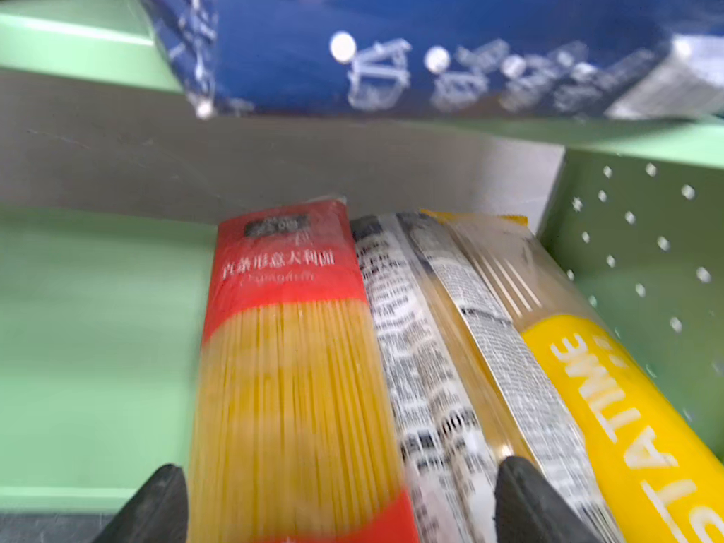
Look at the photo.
Which of these two is farther away from the gripper's fingertips: the yellow PASTATIME bag at (656, 484) or the print-covered packet at (429, 410)? Answer: yellow PASTATIME bag
To bring the red spaghetti packet at (296, 410) to the yellow PASTATIME bag at (656, 484), should the robot move it toward the left or the right side of the image? Answer: right
